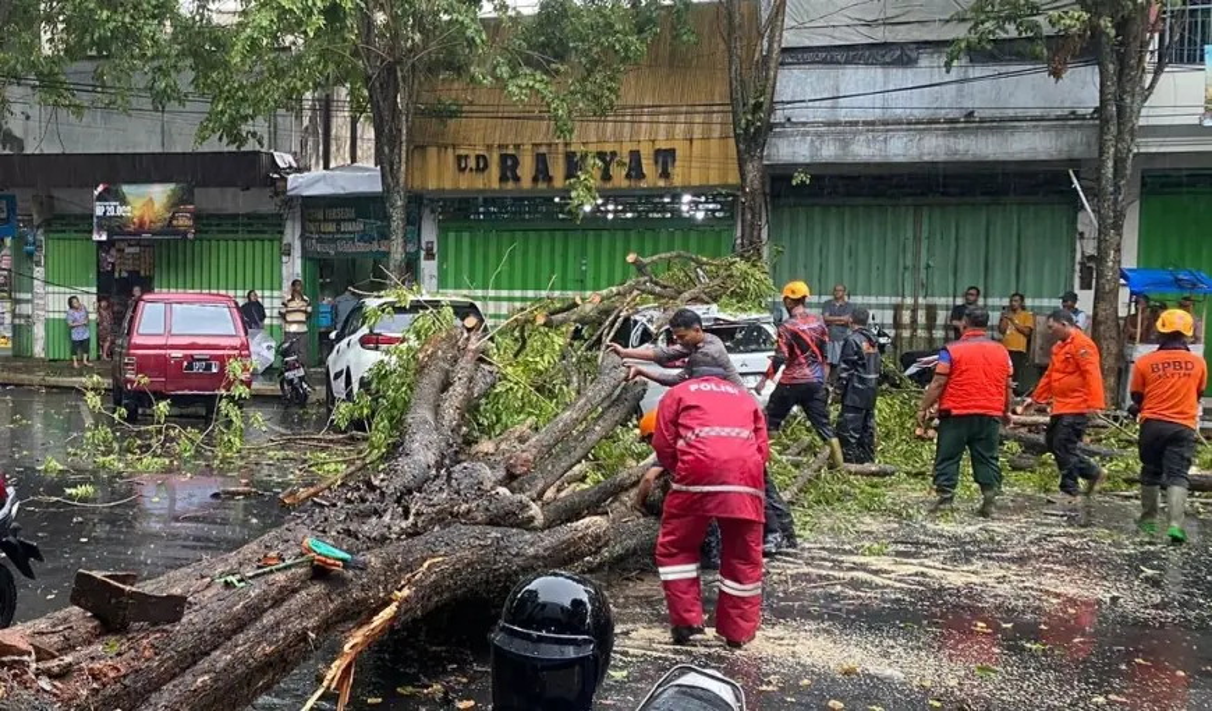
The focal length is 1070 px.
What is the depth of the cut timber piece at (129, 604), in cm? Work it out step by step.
Endpoints: (70, 597), (187, 604)
Real span: about 38.6 cm
Span in the image = sqrt((187 - 70)^2 + (604 - 597)^2) = 117 px
Distance from the camera = focal length * real span / span in the image = 1070 * 38.6 / 117 = 353.0 cm
